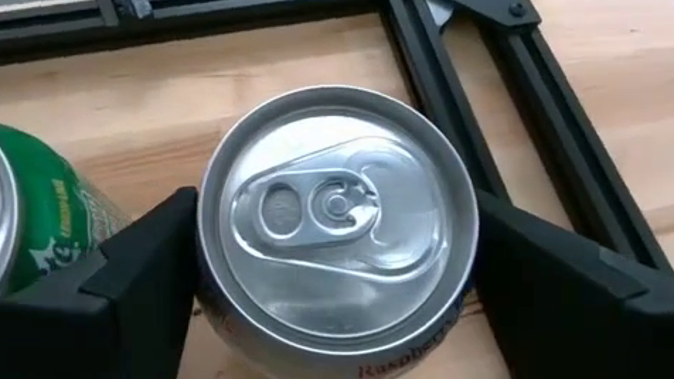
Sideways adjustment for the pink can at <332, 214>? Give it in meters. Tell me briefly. Roughly 0.004 metres to the left for the pink can at <332, 214>.
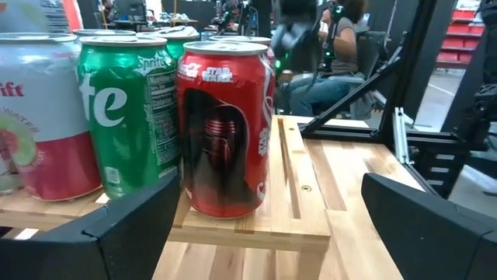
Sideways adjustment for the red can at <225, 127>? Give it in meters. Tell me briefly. Roughly 0.025 metres to the left for the red can at <225, 127>.
